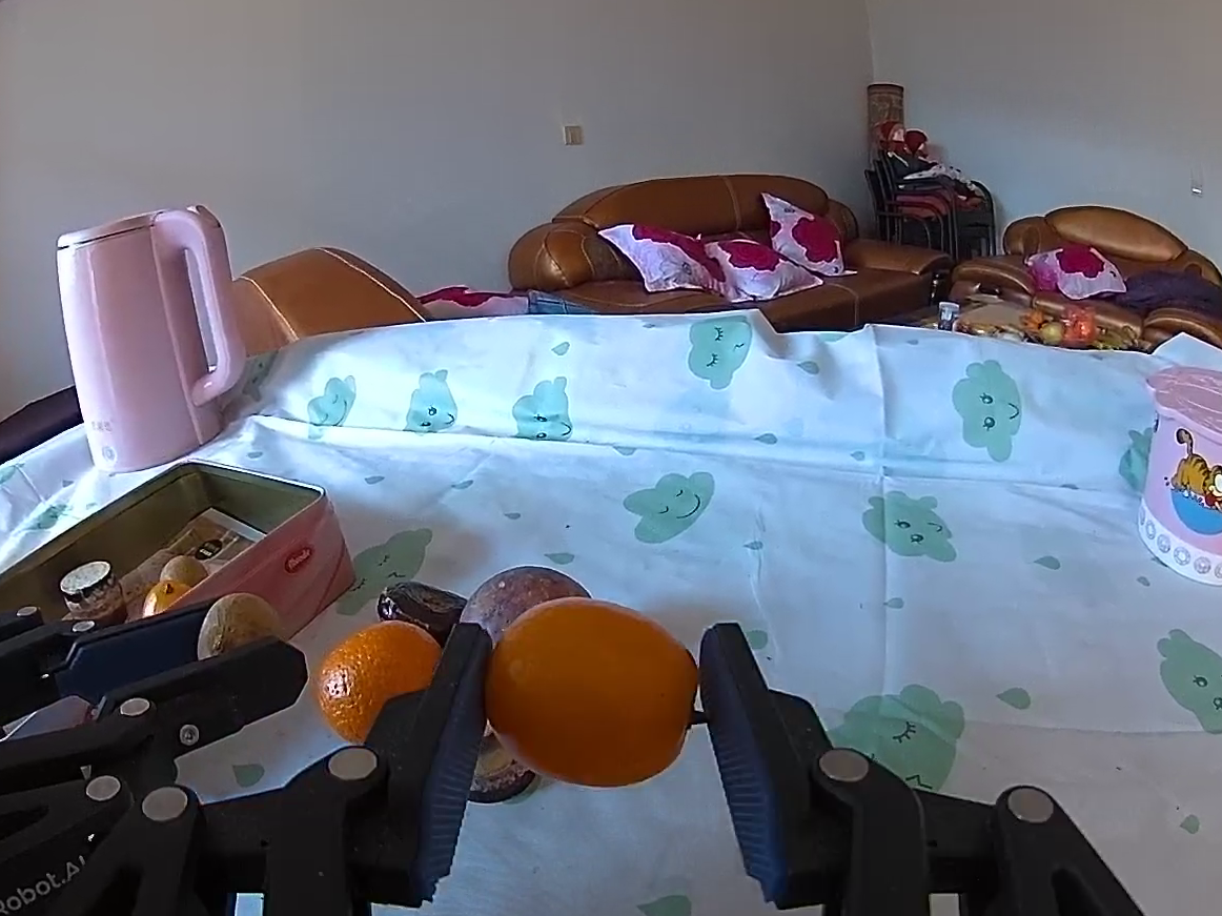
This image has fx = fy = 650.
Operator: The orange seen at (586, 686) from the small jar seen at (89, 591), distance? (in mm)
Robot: roughly 292 mm
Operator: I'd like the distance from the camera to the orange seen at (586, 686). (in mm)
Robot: It's roughly 103 mm from the lens.
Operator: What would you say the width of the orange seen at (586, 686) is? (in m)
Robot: Maybe 0.036 m.
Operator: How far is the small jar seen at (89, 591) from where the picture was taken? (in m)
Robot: Estimated at 0.249 m.
